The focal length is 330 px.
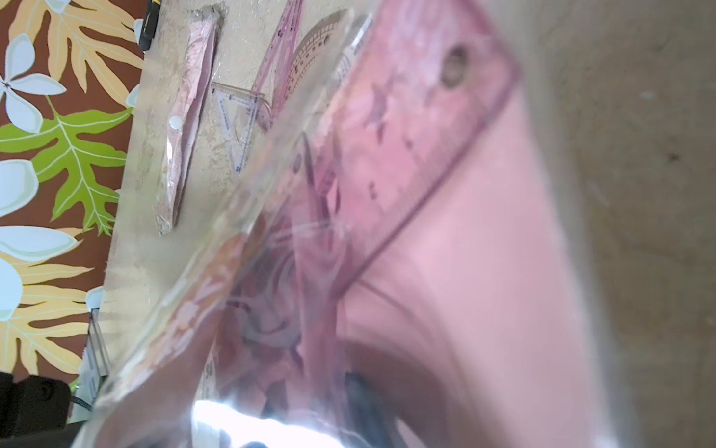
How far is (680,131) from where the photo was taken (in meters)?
0.096

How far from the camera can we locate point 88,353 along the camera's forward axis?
57.8 cm

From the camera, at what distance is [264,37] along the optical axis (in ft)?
0.821

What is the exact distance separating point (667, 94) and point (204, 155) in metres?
0.315

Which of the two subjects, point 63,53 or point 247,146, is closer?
point 247,146

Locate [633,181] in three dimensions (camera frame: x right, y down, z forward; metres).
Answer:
(0.075, -0.011, 0.101)

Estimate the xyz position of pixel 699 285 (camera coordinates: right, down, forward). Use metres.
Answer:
(0.081, 0.014, 0.092)

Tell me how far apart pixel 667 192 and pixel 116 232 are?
2.260 feet

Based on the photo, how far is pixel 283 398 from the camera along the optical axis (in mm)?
125

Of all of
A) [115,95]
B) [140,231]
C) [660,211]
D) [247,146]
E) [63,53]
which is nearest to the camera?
[660,211]

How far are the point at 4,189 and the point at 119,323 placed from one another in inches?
11.94

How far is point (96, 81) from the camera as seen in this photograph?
0.544 metres

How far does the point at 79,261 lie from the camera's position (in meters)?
0.575

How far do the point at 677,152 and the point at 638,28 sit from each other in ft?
0.116

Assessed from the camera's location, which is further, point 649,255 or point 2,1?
point 2,1

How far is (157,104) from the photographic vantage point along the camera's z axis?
44.8 centimetres

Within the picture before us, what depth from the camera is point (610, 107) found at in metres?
0.106

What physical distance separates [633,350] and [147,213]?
0.484 metres

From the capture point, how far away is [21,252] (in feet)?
1.670

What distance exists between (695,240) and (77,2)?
0.792 m

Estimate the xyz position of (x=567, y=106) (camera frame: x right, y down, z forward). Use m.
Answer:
(0.065, -0.035, 0.113)

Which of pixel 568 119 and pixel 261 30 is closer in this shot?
pixel 568 119

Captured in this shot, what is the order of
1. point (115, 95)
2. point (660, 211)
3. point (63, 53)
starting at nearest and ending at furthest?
point (660, 211)
point (63, 53)
point (115, 95)
